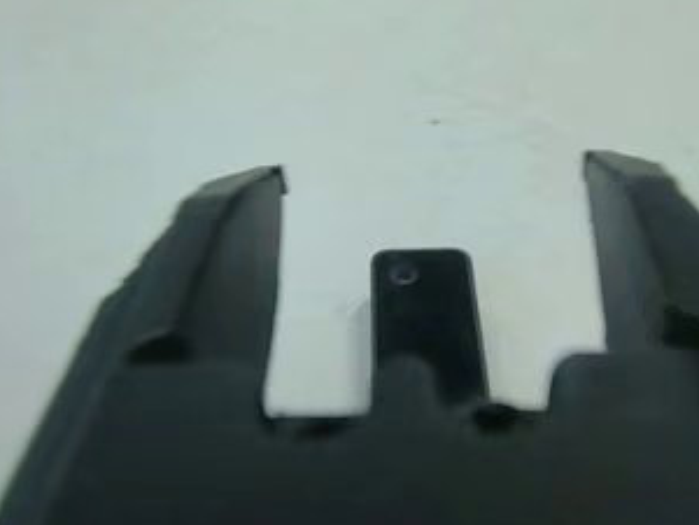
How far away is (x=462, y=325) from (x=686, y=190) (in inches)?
4.20

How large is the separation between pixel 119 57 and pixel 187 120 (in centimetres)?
5.1

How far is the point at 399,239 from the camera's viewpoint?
0.212 metres

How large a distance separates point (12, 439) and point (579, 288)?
150 mm

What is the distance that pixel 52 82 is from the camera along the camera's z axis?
0.266 m

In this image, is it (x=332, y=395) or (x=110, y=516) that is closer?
(x=110, y=516)

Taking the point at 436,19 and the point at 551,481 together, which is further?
the point at 436,19

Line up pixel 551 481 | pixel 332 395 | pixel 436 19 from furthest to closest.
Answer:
1. pixel 436 19
2. pixel 332 395
3. pixel 551 481

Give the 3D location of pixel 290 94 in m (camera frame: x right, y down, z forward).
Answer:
(-0.022, -0.063, 0.259)

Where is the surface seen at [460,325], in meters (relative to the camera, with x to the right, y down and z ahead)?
(0.027, 0.015, 0.170)

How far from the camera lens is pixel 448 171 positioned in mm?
230

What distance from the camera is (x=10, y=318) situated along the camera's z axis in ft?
0.653

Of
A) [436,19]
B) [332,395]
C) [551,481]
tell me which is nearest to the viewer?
[551,481]

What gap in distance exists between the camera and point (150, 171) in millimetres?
234

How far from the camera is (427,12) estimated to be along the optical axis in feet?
0.972

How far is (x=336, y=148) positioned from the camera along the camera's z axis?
0.782ft

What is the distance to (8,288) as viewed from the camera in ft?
0.673

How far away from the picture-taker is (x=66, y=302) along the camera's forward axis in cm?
20.1

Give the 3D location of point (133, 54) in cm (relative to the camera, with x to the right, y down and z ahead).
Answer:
(-8.5, -8.2, 27.7)

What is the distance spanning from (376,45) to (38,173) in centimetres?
13.4

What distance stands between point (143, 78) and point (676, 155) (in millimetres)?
200
